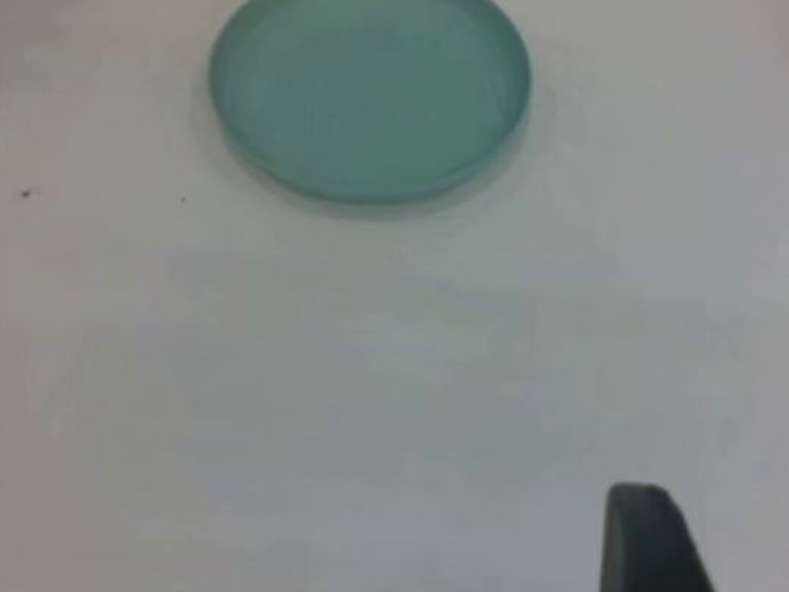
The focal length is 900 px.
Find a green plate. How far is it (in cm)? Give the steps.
Location: (372, 82)
Edge pixels: (211, 83), (530, 83)
Span in pixels = 530 - 211 = 319 px
True span ≈ 20.1 cm
Distance from the camera = focal length · true span / span in pixels = 900 · 20.1 / 319 = 56.7 cm
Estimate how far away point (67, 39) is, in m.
0.608
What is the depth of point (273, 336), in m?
0.497
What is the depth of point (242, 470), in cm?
45.7
